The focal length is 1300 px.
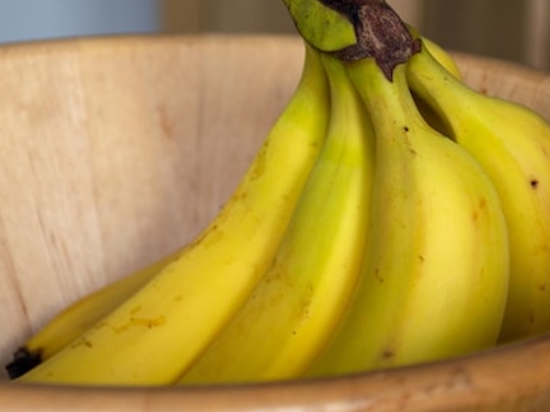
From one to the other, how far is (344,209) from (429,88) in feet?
0.20

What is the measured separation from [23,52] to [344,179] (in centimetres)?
20

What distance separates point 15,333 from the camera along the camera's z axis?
0.58 metres

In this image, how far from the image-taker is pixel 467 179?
440 millimetres

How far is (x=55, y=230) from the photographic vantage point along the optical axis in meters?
0.60

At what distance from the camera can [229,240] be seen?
51 centimetres

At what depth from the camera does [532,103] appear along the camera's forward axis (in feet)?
1.85

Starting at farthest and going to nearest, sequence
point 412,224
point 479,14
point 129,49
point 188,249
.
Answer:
1. point 479,14
2. point 129,49
3. point 188,249
4. point 412,224

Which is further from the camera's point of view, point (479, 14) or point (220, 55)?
point (479, 14)

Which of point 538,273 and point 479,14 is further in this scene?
point 479,14

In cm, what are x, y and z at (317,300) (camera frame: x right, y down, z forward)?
(1, 3, 45)

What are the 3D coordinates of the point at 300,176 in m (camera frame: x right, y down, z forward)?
(0.01, -0.01, 0.51)

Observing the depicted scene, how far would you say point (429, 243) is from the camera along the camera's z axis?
418 millimetres

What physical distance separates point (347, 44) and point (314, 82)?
0.23 feet

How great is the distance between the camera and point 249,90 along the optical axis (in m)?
0.63

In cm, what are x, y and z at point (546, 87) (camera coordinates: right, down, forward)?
(12, -5, 56)

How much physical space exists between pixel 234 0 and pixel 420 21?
0.56 meters

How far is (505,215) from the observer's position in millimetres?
484

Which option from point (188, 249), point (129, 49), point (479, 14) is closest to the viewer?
point (188, 249)

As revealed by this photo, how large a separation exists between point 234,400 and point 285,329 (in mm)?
195

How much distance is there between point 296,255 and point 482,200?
0.23 ft

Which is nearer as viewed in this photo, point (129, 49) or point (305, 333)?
point (305, 333)

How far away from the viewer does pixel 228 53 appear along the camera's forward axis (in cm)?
63
